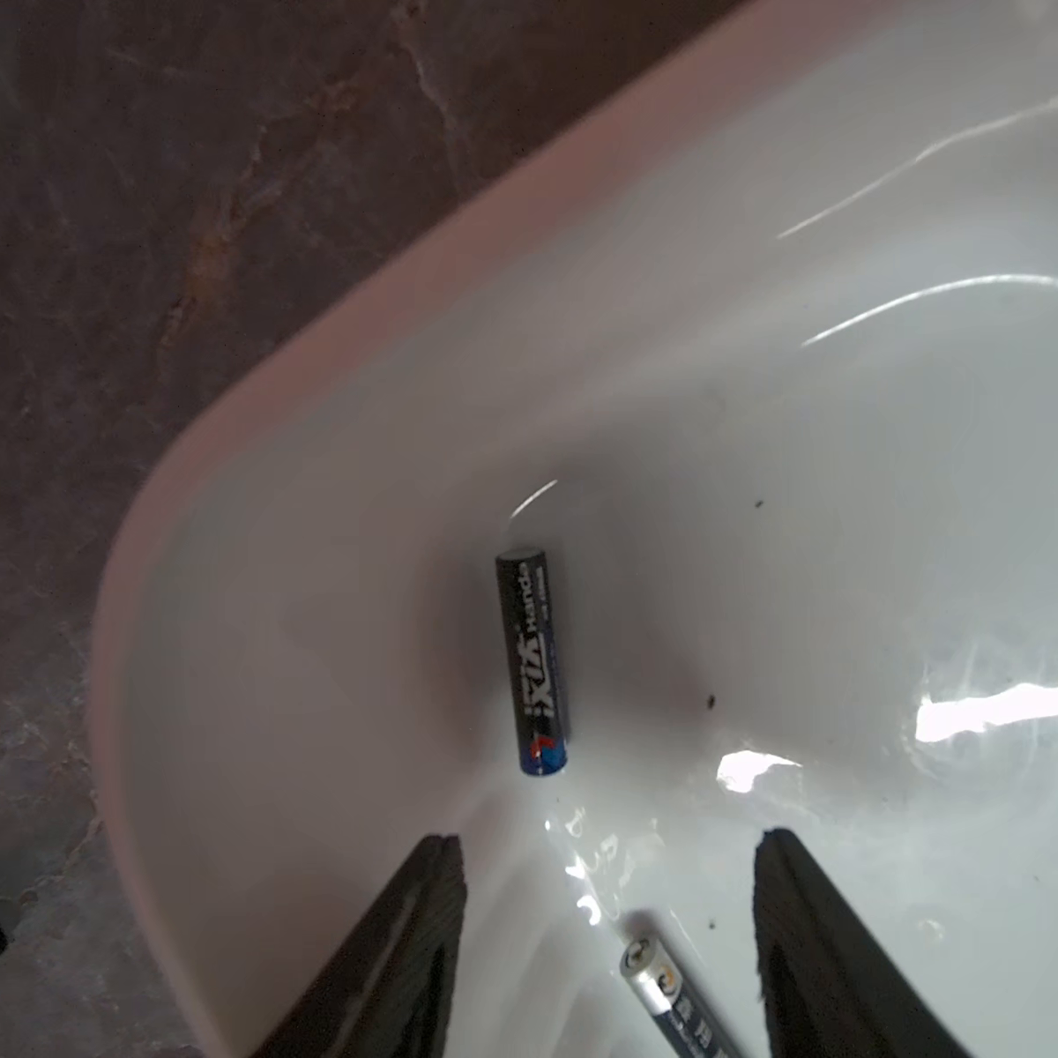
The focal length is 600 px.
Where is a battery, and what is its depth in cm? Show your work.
Pixel: (521, 567)
Endpoints: (519, 548), (548, 774)
Size in pixels = √((548 − 519)² + (774 − 548)²) = 228 px
Real size ≈ 4.3 cm
Depth = focal length × real size / size in pixels = 600 × 4.3 / 228 = 11.3 cm
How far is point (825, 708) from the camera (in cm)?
11.0
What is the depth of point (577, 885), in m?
0.13
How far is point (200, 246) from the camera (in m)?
0.13
